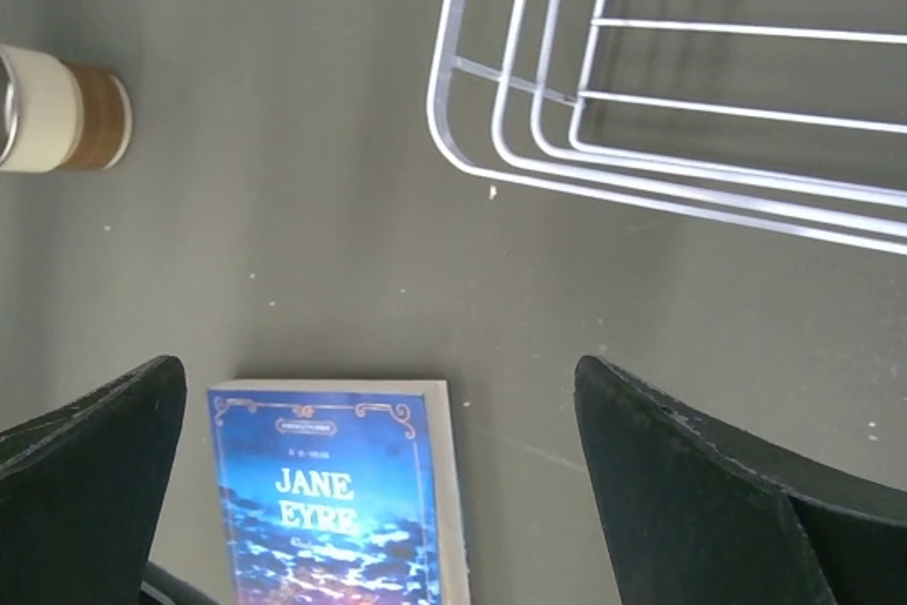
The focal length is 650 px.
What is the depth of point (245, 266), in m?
0.389
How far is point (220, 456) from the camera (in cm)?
37.9
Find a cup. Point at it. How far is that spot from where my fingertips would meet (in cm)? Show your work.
Where the fingertips would meet: at (378, 370), depth: about 14.9 cm
Cup: at (20, 110), depth: about 36.0 cm
Ahead = object depth - fingertip depth = 36.0 - 14.9 = 21.1 cm
Right of the fingertips: about -20.5 cm
Down from the fingertips: about -11.5 cm
Total distance = sqrt(ahead^2 + right^2 + down^2) = sqrt(21.1^2 + (-20.5)^2 + (-11.5)^2) = 31.6 cm
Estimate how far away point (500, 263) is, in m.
0.314
